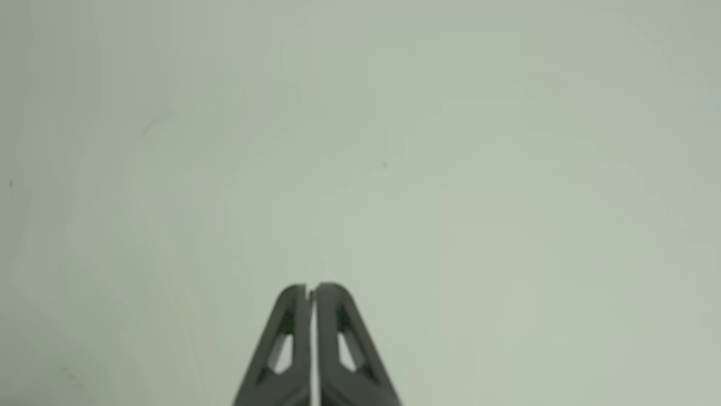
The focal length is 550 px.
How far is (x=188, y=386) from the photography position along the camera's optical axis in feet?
2.294

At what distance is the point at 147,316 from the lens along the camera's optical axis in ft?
2.140

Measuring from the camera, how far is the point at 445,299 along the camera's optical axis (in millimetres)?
680

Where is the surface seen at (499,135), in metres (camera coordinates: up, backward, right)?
(0.070, -0.607, 0.147)

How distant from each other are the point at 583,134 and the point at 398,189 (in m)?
0.203

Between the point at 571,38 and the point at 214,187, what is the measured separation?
0.396 m

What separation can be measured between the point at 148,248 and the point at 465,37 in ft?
1.356

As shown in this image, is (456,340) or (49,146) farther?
(456,340)

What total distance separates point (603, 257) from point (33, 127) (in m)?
0.664

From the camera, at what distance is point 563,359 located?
0.730 meters

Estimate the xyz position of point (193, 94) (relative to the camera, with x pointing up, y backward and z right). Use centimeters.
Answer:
(11.2, -55.6, -17.1)

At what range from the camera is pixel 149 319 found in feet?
2.144

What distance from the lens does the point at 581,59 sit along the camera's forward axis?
0.585 meters

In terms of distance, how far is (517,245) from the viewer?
66.0cm

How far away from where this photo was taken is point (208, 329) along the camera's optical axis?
0.666m

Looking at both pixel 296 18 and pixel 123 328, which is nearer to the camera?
pixel 296 18

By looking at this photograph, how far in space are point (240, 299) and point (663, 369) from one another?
1.872 ft

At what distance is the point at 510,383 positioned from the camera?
2.425 feet

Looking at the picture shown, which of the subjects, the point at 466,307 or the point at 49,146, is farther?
the point at 466,307

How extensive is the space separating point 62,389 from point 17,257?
0.209 m

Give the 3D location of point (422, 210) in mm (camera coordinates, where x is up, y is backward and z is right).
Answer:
(-9, -632, 70)
